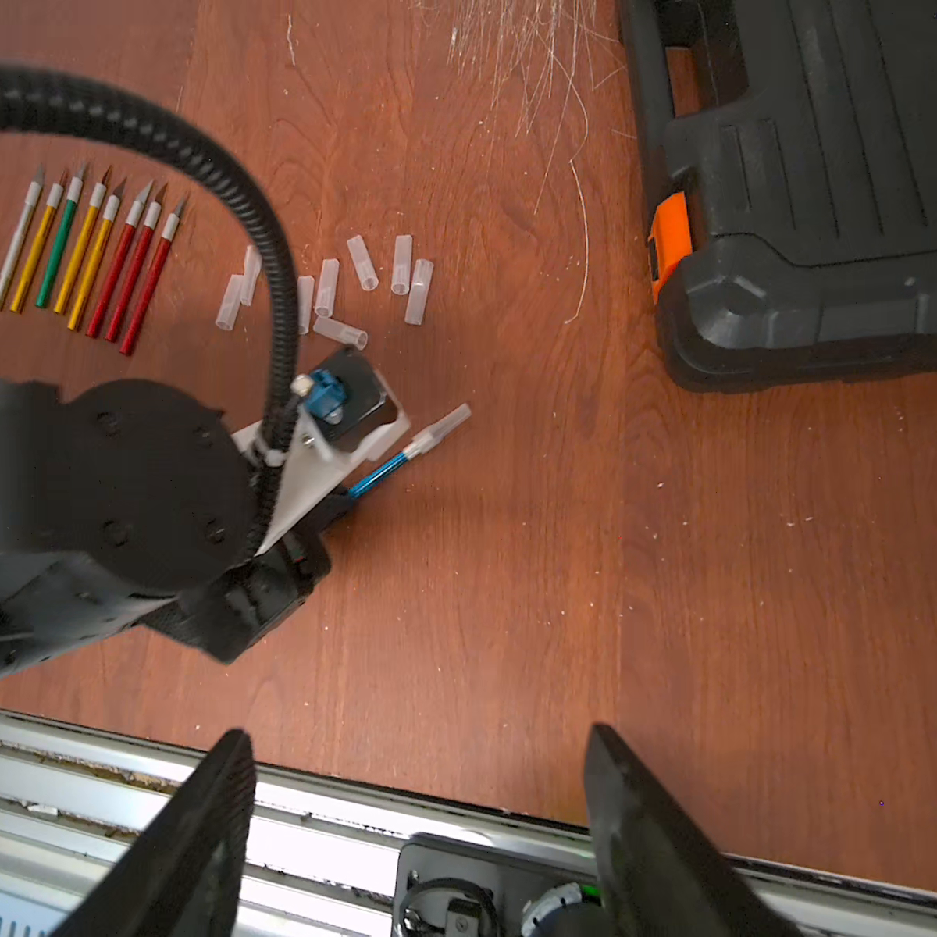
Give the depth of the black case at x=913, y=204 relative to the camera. 23.9 cm
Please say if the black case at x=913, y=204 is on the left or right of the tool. right
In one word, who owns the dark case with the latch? Unknown
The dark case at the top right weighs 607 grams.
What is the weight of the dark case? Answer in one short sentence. The dark case weighs 607 grams.
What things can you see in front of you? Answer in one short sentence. I can see a robot arm, a row of colourful craft knives or pen-like tools, some small clear plastic caps, a dark case and some pale bristles on a wooden surface.
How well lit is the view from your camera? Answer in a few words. Fairly bright and evenly lit.
